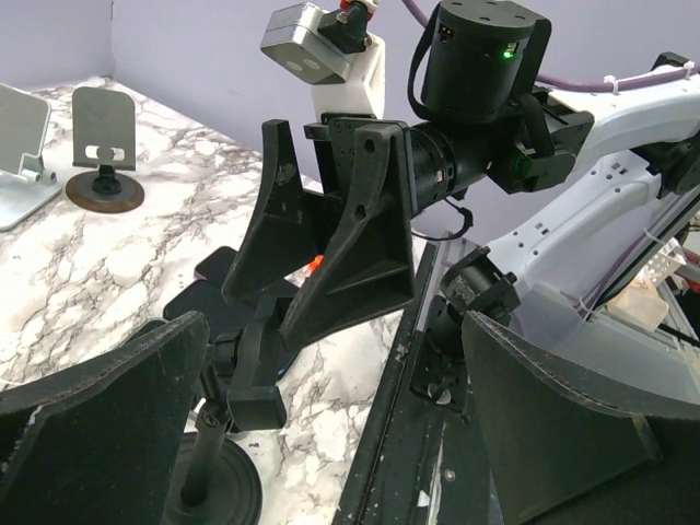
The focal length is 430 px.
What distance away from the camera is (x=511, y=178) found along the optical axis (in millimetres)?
312

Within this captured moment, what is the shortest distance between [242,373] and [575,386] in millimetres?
156

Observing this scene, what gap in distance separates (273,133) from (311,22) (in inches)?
3.00

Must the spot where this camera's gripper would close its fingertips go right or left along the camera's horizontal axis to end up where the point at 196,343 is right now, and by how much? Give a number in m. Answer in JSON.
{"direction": "left", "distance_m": 0.044}

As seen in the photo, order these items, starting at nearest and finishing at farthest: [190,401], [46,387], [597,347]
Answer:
[46,387] → [190,401] → [597,347]

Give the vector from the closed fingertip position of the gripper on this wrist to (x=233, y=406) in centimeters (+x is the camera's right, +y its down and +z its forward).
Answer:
(-4.7, 4.3, 4.2)

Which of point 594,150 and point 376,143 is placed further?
point 594,150

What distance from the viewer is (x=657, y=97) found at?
36.4 centimetres

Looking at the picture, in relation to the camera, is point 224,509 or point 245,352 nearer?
point 245,352

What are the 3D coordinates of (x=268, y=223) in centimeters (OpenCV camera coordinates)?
(-5.5, -2.9, 27.9)

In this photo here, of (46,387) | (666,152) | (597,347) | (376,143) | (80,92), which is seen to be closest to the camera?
(46,387)

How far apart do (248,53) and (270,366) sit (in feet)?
2.349

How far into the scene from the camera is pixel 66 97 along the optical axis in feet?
2.395

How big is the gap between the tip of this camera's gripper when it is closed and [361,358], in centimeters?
39.1

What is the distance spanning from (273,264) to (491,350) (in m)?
0.198

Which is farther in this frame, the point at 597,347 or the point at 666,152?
the point at 597,347

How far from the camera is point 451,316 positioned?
53.7 cm

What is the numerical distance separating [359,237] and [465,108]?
11.3 centimetres

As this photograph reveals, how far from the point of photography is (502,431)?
0.110 meters

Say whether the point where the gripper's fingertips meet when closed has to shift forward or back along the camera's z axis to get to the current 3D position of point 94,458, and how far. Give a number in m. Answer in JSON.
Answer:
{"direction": "back", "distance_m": 0.065}

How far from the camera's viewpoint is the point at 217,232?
0.605 m

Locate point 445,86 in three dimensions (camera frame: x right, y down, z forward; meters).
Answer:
(0.056, -0.109, 0.258)

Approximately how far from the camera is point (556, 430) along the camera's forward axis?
0.267ft

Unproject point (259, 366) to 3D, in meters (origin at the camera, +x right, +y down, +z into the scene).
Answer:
(-0.045, 0.048, 0.206)

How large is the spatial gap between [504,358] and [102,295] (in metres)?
0.470

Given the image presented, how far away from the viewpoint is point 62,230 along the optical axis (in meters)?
0.508

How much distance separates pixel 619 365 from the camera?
0.710m
